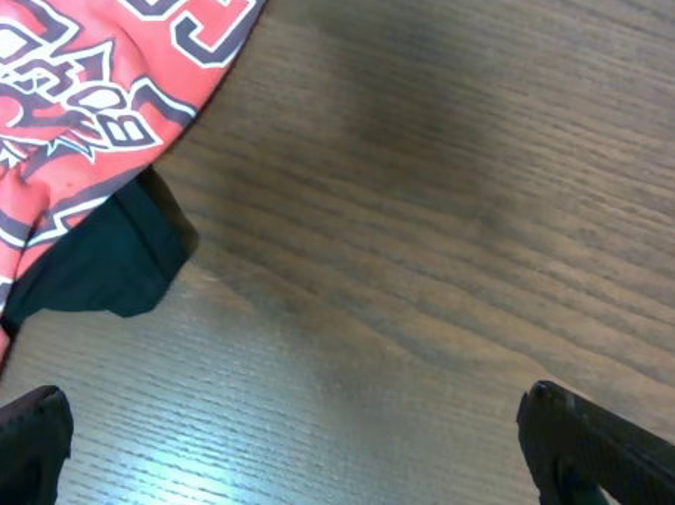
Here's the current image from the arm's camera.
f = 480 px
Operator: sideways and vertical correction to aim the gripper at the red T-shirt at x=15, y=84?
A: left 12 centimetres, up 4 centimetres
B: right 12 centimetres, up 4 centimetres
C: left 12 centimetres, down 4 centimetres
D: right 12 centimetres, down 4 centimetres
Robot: A
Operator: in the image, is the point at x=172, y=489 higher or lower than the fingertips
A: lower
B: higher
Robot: A
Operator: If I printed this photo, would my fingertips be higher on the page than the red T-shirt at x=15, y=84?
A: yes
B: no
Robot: B
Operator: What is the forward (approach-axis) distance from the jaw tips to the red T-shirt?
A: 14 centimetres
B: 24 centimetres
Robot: A
